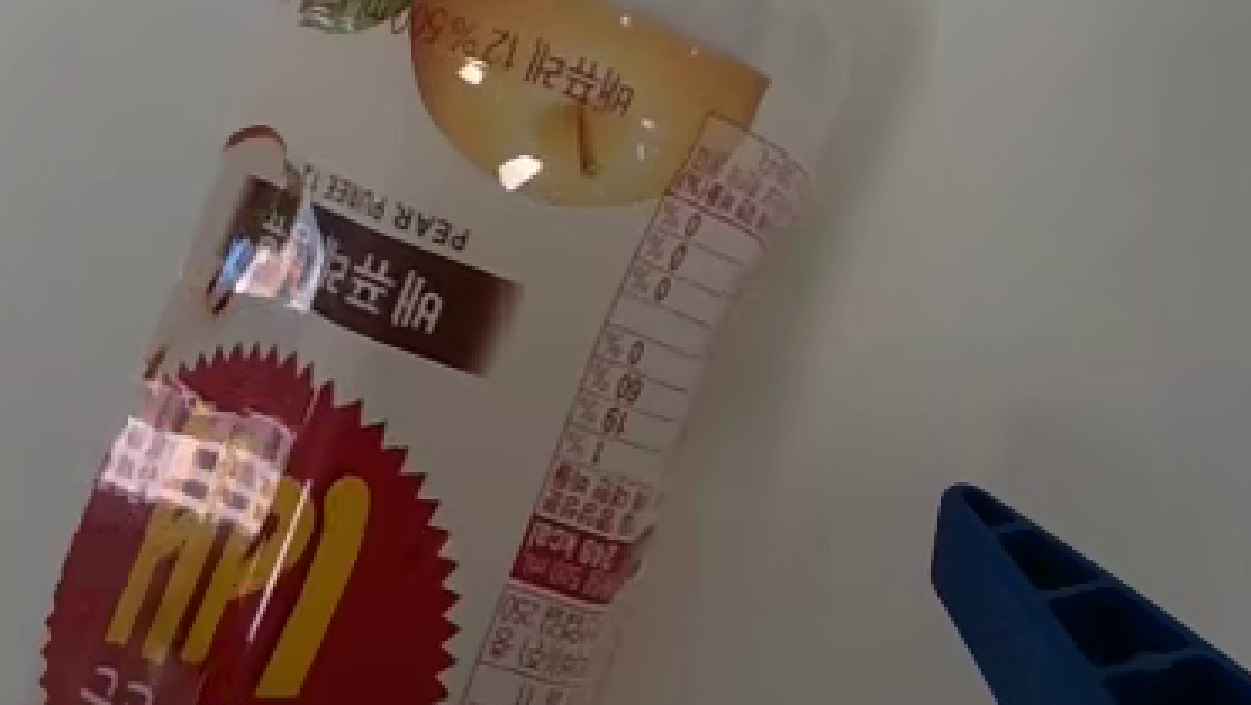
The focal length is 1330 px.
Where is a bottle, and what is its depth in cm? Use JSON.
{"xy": [419, 392], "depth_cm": 13.2}
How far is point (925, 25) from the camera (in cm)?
18.2
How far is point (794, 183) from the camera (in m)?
0.15
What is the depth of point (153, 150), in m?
0.22
